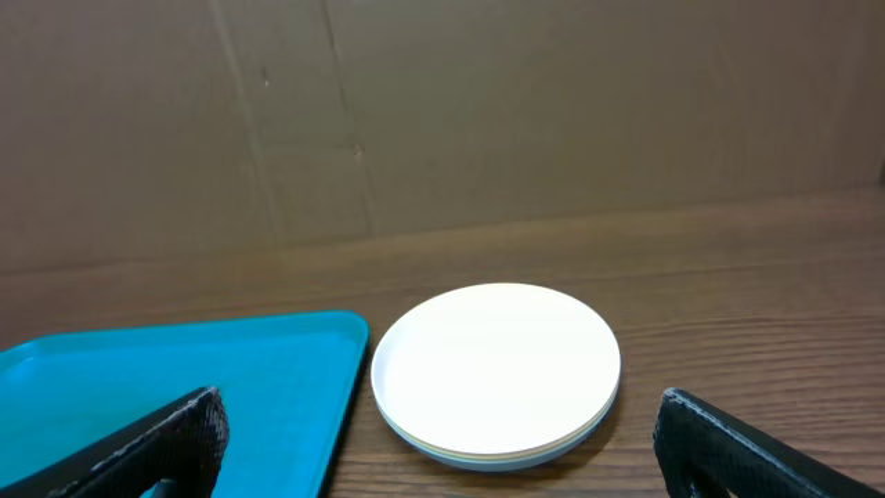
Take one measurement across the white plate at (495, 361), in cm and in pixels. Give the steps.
Real span ≈ 17.9 cm
Edge pixels: (372, 384), (619, 353)
Apparent span = √((619 - 372)² + (384 - 353)²) = 249 px
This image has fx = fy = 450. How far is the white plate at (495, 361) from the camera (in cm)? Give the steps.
Distance from the camera = focal length × real span / apparent span = 450 × 17.9 / 249 = 32.3 cm
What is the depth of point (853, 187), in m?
0.554
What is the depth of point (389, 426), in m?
0.326
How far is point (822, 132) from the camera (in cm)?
53.6
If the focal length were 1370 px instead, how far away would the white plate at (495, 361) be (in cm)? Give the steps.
Distance from the camera = focal length × real span / apparent span = 1370 × 17.9 / 249 = 98.5 cm
